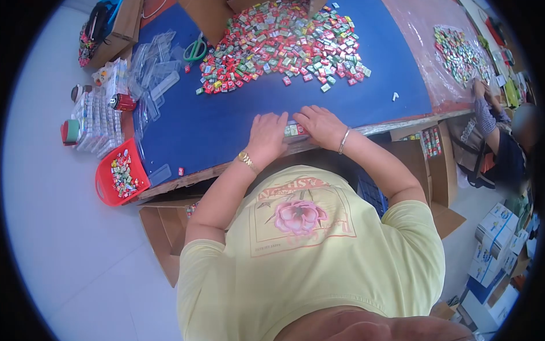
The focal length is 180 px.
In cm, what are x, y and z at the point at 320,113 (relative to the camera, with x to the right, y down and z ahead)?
(10.7, -13.0, 37.8)

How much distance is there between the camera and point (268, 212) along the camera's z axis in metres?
0.27

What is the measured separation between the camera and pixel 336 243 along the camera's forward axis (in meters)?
0.20

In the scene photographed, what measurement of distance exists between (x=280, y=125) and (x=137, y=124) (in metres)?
0.58

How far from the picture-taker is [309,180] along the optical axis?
1.146 ft

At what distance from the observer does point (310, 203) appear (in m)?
0.26

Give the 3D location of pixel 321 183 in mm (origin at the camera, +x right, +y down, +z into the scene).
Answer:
(97, 26, 343)

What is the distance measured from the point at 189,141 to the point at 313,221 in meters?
0.47

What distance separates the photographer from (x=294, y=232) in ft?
0.75

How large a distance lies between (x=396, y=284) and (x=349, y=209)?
0.13 m

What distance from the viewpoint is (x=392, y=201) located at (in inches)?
13.22

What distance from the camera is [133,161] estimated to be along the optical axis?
0.56m

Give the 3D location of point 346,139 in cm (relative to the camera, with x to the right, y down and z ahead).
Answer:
(14.9, -6.2, 33.3)

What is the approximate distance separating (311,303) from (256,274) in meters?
0.07

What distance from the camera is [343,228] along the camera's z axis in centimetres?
21.6

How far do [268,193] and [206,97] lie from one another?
1.200 ft

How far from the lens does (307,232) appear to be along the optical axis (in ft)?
0.73
